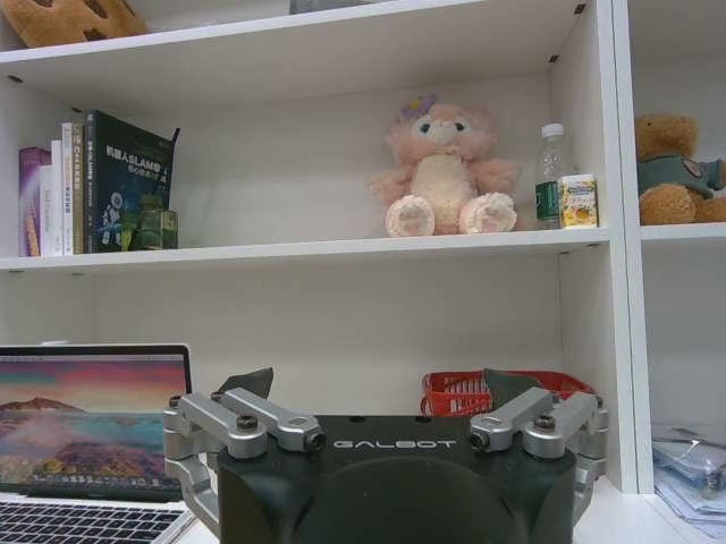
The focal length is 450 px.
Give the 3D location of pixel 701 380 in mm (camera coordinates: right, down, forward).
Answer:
(605, 184, 774)

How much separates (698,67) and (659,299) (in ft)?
1.38

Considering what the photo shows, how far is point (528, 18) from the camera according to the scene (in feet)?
2.16

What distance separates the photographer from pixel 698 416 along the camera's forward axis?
77.1 cm

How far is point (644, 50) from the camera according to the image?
2.481 ft

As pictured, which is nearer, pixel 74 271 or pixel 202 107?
pixel 74 271

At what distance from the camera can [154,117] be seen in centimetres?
94.8

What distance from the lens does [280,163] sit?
903 millimetres

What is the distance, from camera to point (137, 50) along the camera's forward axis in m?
0.71

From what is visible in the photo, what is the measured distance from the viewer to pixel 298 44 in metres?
0.70

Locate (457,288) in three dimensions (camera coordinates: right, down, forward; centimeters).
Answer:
(19.0, 2.4, 84.3)

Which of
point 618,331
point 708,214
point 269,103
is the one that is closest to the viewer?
point 618,331

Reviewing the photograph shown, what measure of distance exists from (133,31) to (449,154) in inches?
26.45

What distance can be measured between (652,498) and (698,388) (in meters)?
0.33

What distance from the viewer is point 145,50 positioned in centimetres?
70.7

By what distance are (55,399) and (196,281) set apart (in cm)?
38.9

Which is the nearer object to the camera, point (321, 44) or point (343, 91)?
point (321, 44)

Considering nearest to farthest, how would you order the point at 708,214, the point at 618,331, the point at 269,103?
1. the point at 618,331
2. the point at 708,214
3. the point at 269,103

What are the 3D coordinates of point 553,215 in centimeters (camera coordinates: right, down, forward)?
(30.1, -9.2, 68.1)

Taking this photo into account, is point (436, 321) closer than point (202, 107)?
Yes

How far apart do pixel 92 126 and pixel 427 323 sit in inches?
27.25

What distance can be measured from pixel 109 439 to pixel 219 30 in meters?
0.61

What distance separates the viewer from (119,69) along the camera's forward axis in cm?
76.5
